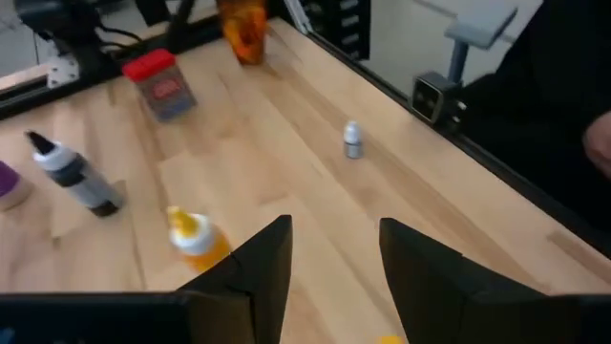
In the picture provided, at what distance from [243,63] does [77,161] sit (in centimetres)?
31.2

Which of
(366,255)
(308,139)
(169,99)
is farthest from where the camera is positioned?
(169,99)

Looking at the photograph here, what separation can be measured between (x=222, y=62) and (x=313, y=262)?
0.415 m

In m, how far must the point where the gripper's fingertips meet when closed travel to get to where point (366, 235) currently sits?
0.201

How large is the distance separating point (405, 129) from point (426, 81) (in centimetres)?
6.1

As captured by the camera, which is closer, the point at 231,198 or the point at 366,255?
the point at 366,255

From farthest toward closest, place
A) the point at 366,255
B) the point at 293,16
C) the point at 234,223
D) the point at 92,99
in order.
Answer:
1. the point at 293,16
2. the point at 92,99
3. the point at 234,223
4. the point at 366,255

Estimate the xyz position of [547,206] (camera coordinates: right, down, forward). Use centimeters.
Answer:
(23.1, 3.1, 29.5)

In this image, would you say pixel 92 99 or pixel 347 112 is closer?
pixel 347 112

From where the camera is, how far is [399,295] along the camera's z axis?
0.088 metres

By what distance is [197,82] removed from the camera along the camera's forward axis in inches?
20.42

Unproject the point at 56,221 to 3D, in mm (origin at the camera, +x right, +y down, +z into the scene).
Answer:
(-298, 54, 362)

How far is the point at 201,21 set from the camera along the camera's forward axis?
2.053 feet

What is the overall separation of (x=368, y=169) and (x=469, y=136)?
0.129m

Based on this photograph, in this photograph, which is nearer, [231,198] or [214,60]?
[231,198]

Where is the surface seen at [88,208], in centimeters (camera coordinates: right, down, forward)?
(-26.4, 4.0, 36.8)

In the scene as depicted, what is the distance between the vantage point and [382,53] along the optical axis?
6.552 ft

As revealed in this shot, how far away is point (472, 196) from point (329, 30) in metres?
0.553

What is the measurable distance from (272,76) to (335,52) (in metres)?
0.119

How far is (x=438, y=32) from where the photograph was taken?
6.842ft

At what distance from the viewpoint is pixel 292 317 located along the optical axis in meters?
0.261

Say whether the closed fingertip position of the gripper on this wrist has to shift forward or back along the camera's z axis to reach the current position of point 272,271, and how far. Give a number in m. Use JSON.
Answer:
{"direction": "back", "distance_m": 0.036}

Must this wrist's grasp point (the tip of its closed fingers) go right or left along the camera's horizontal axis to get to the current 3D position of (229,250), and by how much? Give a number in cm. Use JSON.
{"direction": "left", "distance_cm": 7.2}

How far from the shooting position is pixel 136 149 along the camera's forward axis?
428mm

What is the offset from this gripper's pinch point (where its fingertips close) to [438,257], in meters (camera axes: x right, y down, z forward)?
(0.021, 0.001, -0.036)

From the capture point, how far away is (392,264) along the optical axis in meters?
0.092

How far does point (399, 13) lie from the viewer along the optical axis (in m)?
2.329
